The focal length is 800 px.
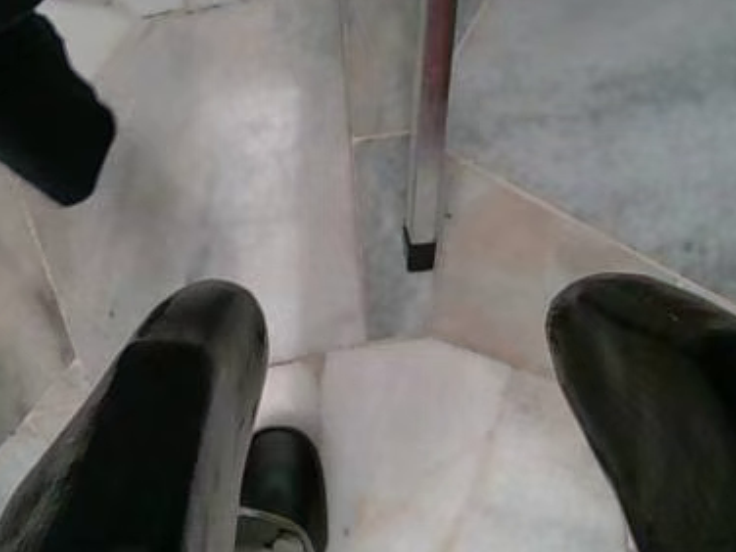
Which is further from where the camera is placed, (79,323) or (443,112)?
(79,323)

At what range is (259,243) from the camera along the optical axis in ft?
2.182

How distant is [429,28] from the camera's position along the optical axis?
0.468 metres

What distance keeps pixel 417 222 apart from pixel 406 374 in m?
0.128

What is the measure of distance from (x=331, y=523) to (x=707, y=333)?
1.985 ft

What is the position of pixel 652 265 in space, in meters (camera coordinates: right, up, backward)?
(0.236, 0.009, -0.682)

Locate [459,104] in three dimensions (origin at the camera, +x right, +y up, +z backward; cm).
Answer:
(7.7, 14.7, -68.6)

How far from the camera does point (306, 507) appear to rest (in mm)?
619

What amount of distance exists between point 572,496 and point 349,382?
0.655 ft

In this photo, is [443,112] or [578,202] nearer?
[443,112]

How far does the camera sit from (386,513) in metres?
0.646

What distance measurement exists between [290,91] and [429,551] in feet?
1.314

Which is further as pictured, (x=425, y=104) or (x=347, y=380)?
(x=347, y=380)

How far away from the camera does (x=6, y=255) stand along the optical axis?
649 mm

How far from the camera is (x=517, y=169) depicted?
2.238ft

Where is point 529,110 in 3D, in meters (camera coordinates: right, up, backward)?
(0.137, 0.142, -0.689)

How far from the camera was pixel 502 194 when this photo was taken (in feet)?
2.227

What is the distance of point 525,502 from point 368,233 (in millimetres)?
251

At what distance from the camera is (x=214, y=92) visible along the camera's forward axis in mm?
677

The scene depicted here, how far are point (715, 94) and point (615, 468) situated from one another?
69.1cm

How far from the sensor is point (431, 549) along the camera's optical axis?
644mm
